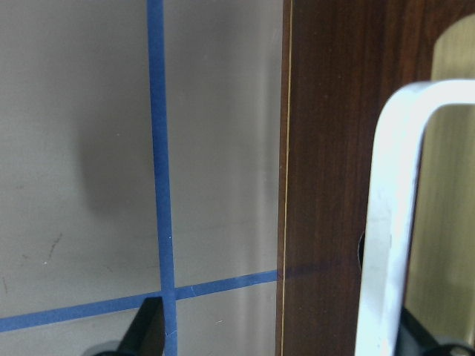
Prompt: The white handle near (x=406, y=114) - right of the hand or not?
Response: Yes.

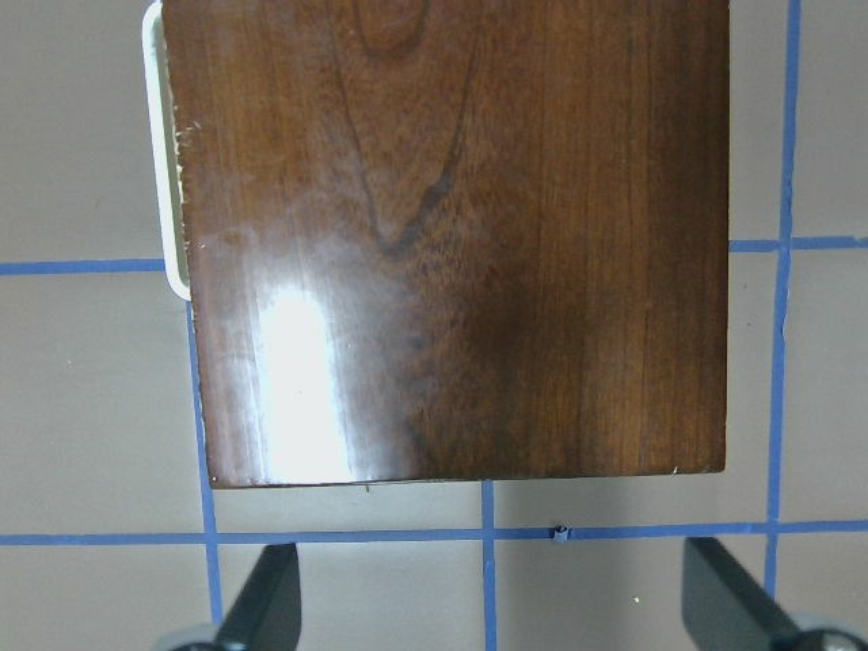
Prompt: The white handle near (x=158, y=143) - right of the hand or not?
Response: No.

